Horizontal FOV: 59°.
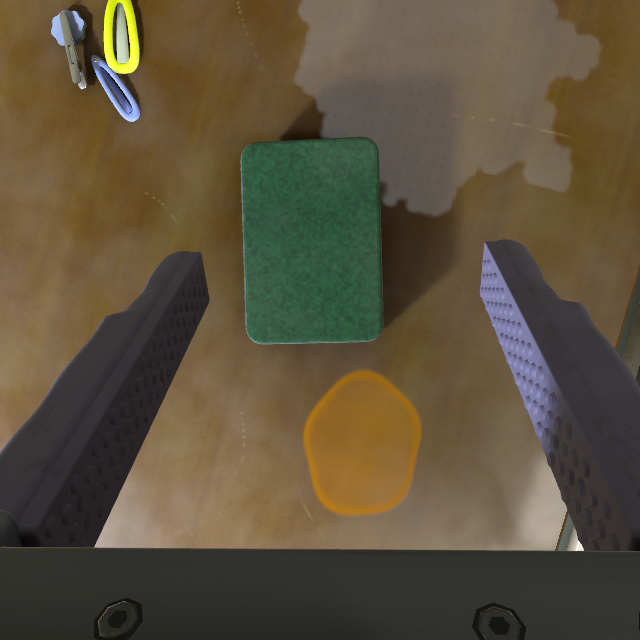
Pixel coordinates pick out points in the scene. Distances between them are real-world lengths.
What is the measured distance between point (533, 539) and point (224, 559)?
0.890 ft

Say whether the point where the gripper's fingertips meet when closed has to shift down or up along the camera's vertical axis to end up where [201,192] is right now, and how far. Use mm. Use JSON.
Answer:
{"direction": "up", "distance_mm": 53}

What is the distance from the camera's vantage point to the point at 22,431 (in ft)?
0.32

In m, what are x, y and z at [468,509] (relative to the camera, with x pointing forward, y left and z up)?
(0.292, -0.076, -0.097)

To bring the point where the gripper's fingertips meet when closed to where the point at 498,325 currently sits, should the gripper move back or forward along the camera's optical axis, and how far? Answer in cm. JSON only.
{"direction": "back", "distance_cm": 2.5}

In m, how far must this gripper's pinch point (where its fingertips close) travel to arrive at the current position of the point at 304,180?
0.11

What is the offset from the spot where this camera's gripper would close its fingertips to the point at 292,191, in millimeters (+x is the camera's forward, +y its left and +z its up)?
(96, 19, 46)

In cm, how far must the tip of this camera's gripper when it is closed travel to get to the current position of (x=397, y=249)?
13.1

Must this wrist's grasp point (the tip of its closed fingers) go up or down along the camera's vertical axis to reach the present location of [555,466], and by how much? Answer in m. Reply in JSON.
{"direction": "down", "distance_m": 0.040}

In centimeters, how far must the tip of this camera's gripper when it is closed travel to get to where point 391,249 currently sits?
13.1

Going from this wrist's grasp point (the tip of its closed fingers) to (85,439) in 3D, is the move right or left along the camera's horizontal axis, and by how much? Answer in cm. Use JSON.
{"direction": "left", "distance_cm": 4.6}

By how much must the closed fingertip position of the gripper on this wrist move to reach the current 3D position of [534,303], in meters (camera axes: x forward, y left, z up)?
(-0.042, -0.041, -0.010)

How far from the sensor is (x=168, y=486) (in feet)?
1.00

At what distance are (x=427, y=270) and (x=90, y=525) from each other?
225 mm

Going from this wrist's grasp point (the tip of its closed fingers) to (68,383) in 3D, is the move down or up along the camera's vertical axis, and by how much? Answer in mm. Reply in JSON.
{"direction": "down", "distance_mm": 26}

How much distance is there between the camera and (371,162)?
261 mm

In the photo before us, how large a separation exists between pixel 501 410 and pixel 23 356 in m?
0.26

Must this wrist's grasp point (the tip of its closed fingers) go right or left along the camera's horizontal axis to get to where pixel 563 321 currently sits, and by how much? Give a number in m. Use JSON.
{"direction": "right", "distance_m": 0.045}

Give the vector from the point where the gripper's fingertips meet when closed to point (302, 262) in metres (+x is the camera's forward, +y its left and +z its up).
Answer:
(0.097, 0.014, 0.013)

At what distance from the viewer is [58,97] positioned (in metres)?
0.30
